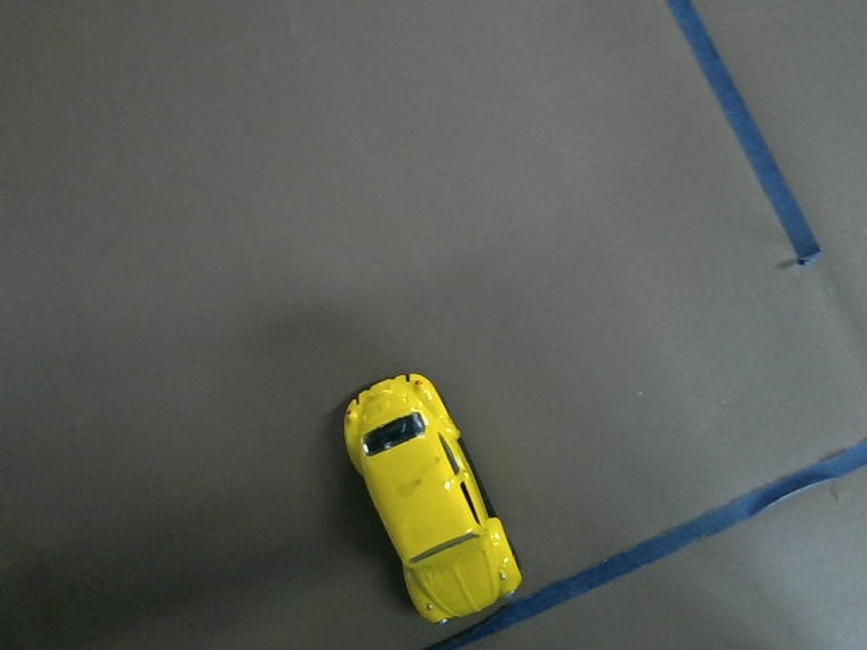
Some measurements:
What does the car measure across? Reply in plain English.
=> The car measures 40 millimetres across.
Length of the car (longest side)? Reply in plain English.
=> Based on the photo, the length of the car is estimated at 98 millimetres.
What's the camera's distance to the car? Reply in plain English.
=> In this image, the depth of the car is roughly 243 millimetres.
